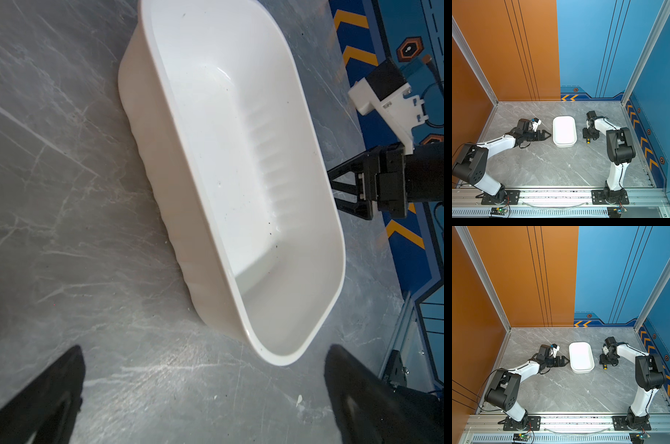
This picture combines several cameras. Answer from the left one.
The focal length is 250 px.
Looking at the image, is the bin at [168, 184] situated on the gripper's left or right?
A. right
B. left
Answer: B. left
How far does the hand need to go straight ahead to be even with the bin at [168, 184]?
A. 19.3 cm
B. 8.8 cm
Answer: B. 8.8 cm
